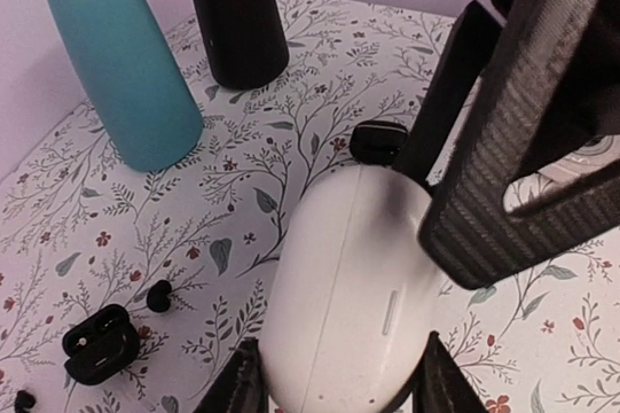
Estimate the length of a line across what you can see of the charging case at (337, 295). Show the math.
Actual size ≈ 3.8 cm
Edges: (275, 279), (431, 320)
Apparent size = √((431 - 275)² + (320 - 279)²) = 161 px
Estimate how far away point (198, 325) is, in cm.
25.8
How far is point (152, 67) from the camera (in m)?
0.304
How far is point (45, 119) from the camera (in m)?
0.426
